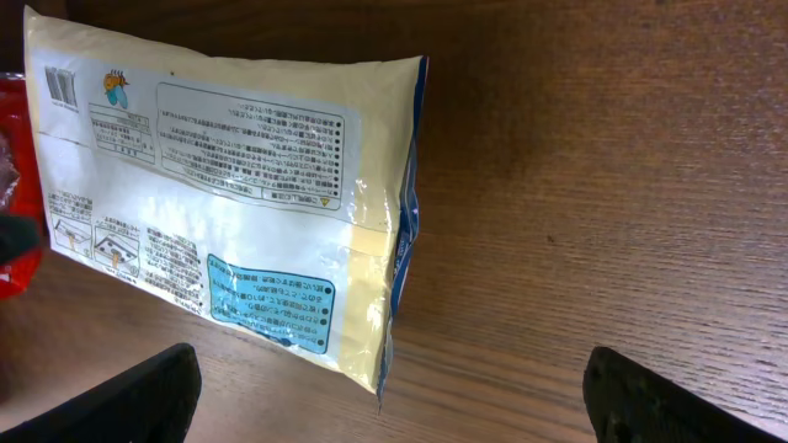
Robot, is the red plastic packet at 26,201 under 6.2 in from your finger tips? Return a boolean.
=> False
